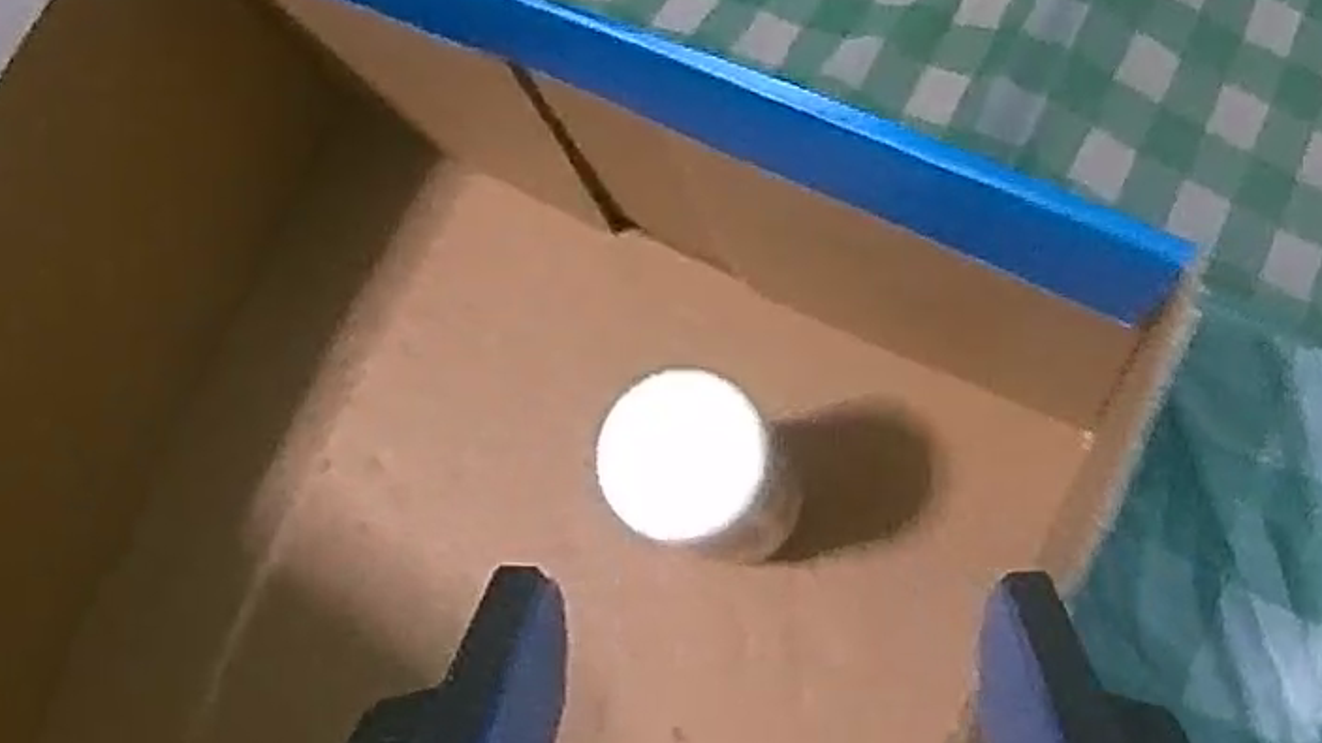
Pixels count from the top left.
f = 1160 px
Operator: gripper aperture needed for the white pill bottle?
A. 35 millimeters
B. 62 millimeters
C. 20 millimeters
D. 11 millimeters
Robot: A
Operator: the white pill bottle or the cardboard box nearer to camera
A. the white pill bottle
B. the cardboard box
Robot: A
